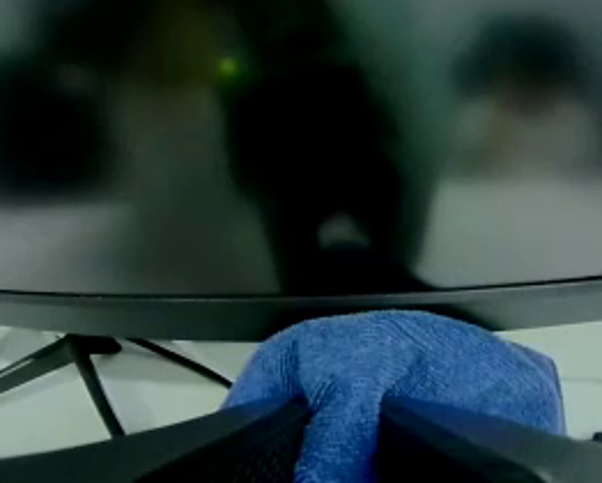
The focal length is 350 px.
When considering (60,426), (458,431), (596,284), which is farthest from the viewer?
(60,426)

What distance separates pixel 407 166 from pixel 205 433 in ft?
0.272

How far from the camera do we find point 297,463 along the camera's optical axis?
0.089 metres

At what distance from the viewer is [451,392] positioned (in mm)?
98

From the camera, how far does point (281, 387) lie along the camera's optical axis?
0.103m

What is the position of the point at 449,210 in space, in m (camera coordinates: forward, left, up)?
(0.094, -0.042, 0.009)

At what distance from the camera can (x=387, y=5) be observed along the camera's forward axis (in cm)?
7.2

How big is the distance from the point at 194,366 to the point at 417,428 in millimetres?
191

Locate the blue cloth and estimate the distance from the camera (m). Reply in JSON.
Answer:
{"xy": [389, 369], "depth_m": 0.096}

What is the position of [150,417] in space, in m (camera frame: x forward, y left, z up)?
(0.198, 0.095, -0.108)

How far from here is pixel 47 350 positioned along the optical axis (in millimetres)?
231

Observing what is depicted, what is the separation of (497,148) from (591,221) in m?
0.043

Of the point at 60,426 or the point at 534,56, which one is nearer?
the point at 534,56

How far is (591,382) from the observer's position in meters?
0.167

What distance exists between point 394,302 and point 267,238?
0.046 metres

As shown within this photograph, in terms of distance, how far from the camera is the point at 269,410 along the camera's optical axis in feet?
0.289

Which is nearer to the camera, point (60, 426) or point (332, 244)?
point (332, 244)

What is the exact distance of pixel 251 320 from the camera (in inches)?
4.82
